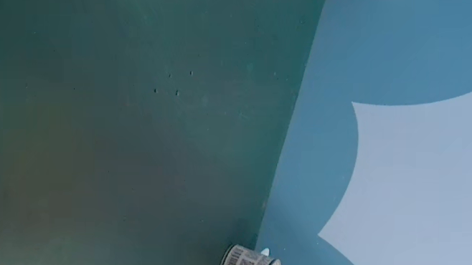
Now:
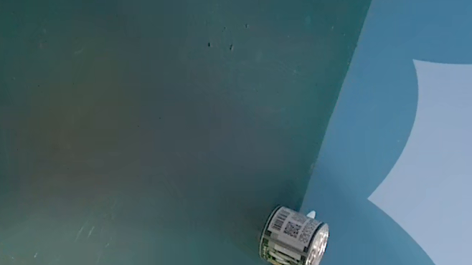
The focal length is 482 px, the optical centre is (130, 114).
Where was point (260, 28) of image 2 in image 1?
[205, 74]
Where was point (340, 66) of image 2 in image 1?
[285, 108]
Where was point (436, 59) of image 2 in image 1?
[372, 101]
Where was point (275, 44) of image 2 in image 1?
[220, 89]
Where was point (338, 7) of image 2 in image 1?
[280, 54]
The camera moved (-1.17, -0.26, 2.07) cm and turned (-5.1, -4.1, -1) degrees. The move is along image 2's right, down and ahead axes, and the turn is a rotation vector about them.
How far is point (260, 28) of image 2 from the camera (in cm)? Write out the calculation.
In image 1: (205, 74)
Lens distortion: small, but non-square pixels can throw off triangulation
Depth ≈ 45.9 cm
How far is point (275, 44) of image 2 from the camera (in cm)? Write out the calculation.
In image 1: (220, 89)
Lens distortion: small
Without the rotation = (220, 89) rotated by (5.1, 4.1, 1) degrees = (258, 47)
Disparity in x = 258 - 275 = -17 px
Pixels from centre = 258 - 130 = 128 px
Depth = (focal length × move right - pixels from centre × move ahead) / disparity = (482 × (-1.17) - 128 × 2.07) / (-17) = (-563.94 - 264.96) / (-17) = -828.9 / (-17) = 48.8 cm
